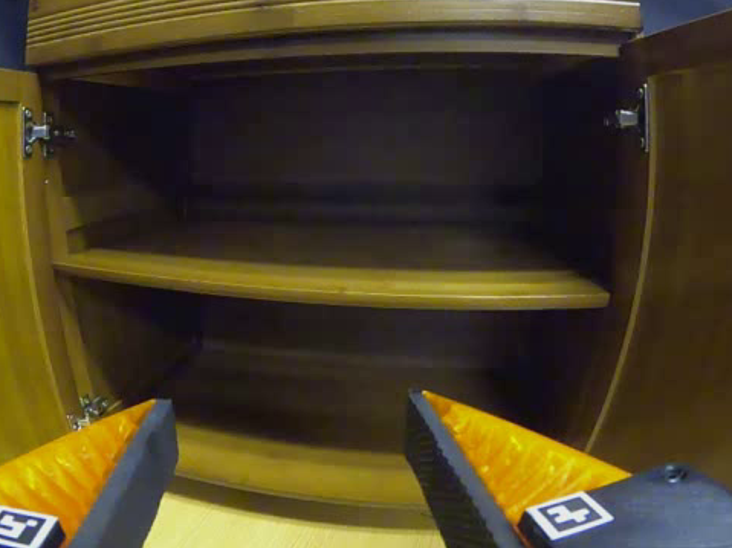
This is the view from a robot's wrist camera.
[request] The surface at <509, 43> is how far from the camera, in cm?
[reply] Roughly 32.4cm.
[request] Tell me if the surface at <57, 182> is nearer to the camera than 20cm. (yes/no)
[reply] No
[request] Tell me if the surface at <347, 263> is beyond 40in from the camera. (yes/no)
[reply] No
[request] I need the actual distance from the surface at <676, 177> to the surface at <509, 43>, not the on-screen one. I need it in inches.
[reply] My estimate is 6.6in.
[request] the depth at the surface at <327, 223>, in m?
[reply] Maybe 0.656m.
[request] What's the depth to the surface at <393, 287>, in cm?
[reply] The surface at <393, 287> sits about 42.5cm away.
